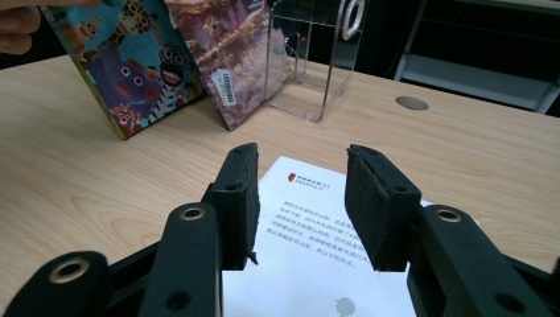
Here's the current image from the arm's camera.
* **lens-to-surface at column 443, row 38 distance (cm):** 160
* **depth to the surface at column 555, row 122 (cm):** 42
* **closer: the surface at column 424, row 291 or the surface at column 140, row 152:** surface at column 424, row 291
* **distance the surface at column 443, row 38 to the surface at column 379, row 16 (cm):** 44
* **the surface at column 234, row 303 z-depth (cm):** 13
